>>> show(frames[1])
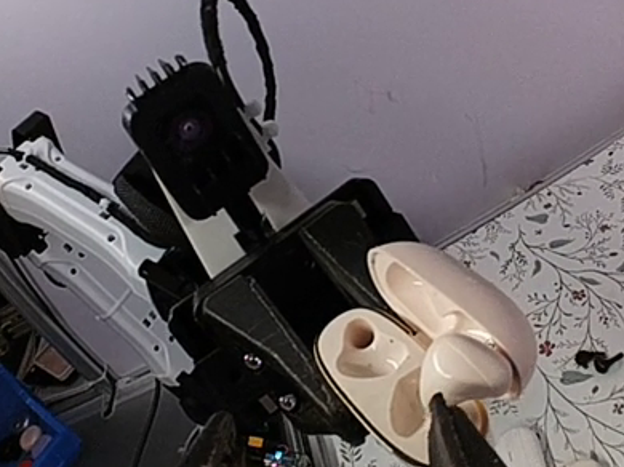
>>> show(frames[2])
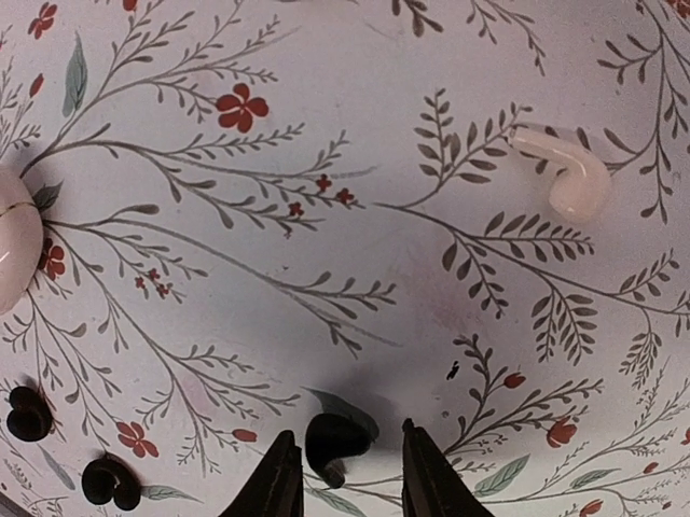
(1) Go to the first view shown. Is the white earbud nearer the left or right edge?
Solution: right
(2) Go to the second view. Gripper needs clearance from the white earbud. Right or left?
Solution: left
